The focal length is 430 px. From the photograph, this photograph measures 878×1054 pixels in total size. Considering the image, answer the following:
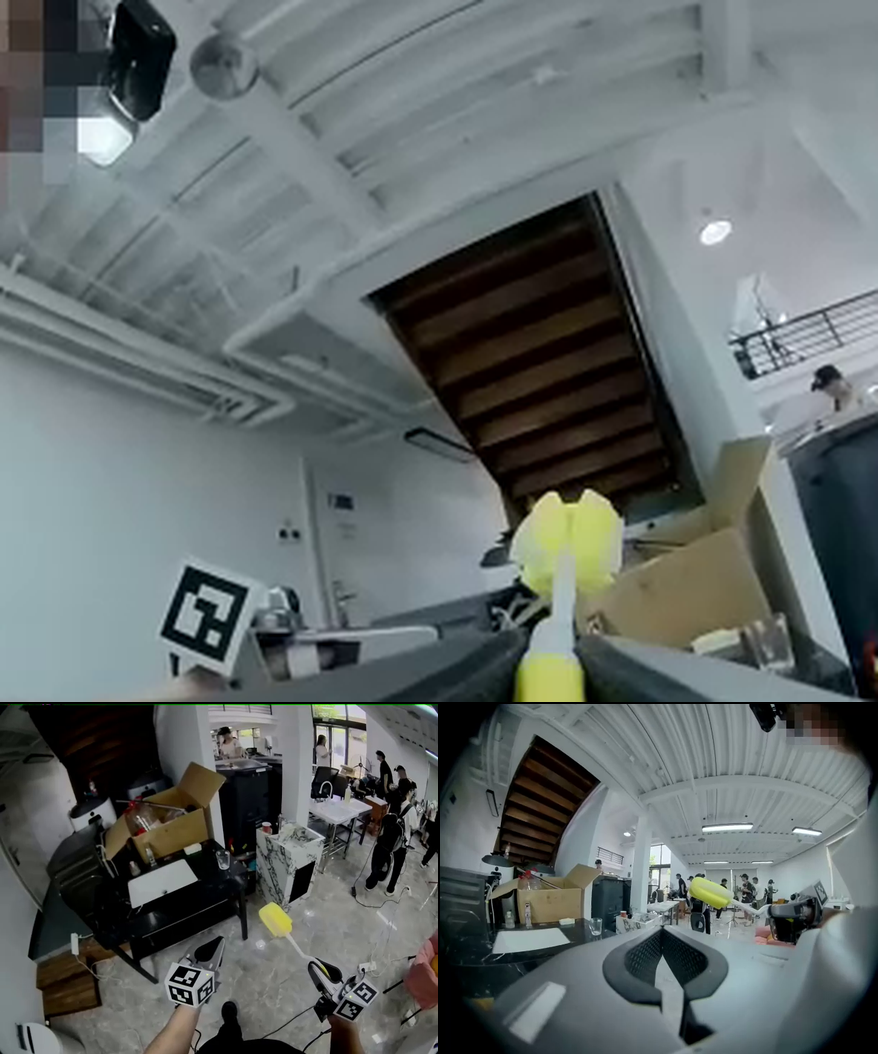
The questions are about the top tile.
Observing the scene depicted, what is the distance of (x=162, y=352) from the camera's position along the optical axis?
2102 millimetres

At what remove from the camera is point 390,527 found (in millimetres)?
3670

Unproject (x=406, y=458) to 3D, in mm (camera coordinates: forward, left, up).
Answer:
(4298, 337, -1061)

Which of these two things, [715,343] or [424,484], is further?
[424,484]

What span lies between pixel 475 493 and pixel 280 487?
2.493m

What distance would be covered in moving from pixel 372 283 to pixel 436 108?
847 mm

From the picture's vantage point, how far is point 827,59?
128.6cm

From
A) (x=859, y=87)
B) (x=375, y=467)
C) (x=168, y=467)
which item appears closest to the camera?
(x=859, y=87)

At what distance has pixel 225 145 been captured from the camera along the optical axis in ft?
5.506

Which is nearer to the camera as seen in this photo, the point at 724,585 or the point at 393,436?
the point at 724,585

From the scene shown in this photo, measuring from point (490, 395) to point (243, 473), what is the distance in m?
1.676

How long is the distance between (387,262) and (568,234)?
0.874m

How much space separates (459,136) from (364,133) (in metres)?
0.386

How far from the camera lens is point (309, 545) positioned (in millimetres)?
2879

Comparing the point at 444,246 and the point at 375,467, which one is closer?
the point at 444,246

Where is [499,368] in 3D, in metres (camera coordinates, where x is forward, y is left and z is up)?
(2.540, -0.350, -0.105)

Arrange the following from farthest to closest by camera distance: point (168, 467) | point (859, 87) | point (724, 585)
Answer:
1. point (168, 467)
2. point (859, 87)
3. point (724, 585)

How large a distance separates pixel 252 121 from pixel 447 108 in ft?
2.397

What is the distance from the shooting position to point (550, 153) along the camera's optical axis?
5.546 feet

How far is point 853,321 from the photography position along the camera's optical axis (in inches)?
183.92

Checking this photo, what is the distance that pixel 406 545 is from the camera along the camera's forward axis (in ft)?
12.244

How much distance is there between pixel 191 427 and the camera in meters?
2.576

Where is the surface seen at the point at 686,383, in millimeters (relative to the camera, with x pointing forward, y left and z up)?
(1875, -1194, -136)
